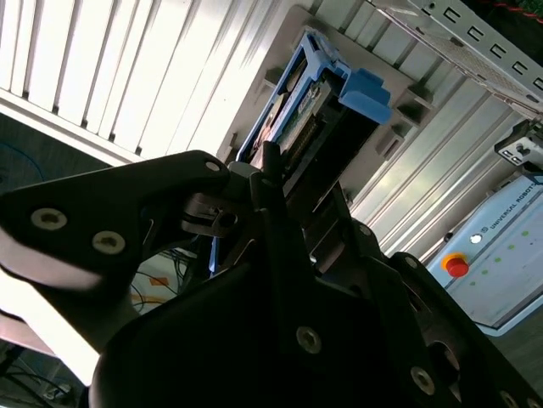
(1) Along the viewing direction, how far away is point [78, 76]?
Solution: 42.6cm
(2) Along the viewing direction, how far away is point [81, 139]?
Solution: 47.2cm
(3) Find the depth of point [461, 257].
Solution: 49.8cm
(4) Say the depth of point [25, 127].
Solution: 133.3cm
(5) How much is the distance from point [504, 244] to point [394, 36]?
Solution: 34.2cm
